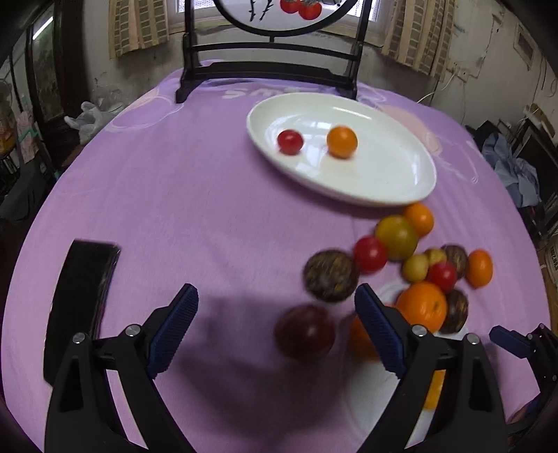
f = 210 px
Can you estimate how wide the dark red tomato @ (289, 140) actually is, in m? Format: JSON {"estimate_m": 0.028}
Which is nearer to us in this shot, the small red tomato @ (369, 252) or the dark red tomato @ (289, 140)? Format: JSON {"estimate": "small red tomato"}
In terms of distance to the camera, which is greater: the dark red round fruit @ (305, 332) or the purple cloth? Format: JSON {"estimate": "purple cloth"}
